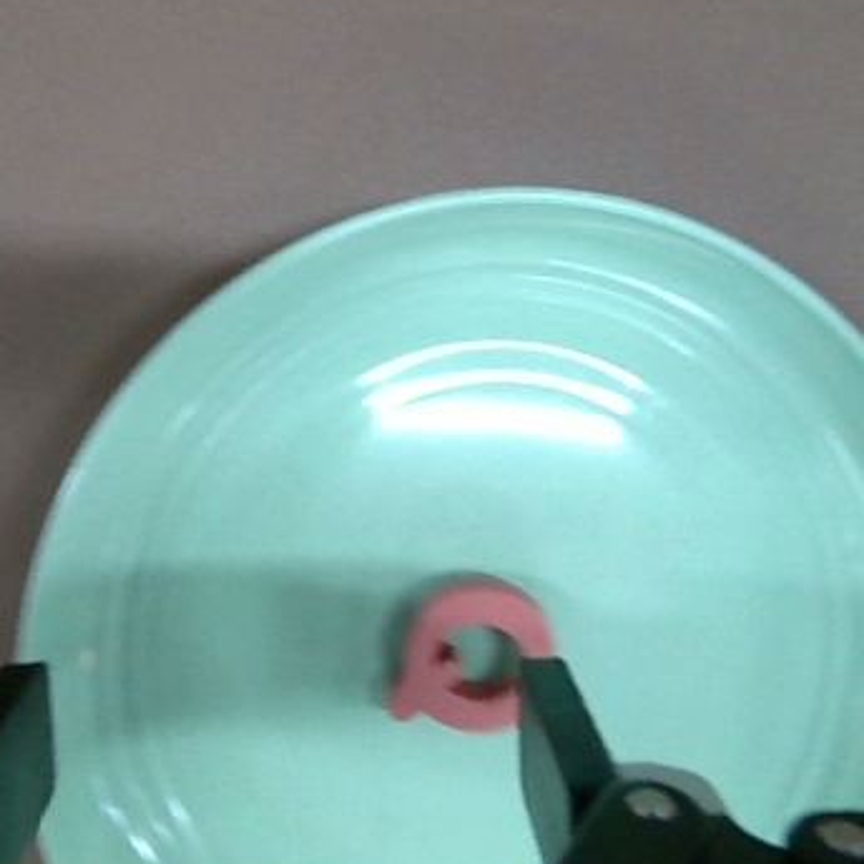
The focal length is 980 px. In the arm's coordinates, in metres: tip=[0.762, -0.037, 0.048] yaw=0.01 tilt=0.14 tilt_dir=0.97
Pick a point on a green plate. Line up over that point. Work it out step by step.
Green plate: at (546, 486)
Where the gripper would land: (278, 619)
Gap right in the picture ~ 0.059 m
Gap up in the picture ~ 0.027 m
Picture right, in the arm's axes = (cos(yaw), sin(yaw)) = (cos(0.01), sin(0.01)) = (1.000, 0.010)
Picture up, in the arm's axes = (-sin(yaw), cos(yaw)) = (-0.010, 1.000)
Move = gap right * picture right + gap up * picture up = 0.059 * (1.000, 0.010) + 0.027 * (-0.010, 1.000) = (0.059, 0.028) m
Goal = tip + move = (0.762, -0.037) + (0.059, 0.028) = (0.821, -0.009) m
Distance to move = sqrt(0.059**2 + 0.028**2) = 0.065 m
Lined up before the move (within 0.02 m)? 0.065 >= 0.02, so no
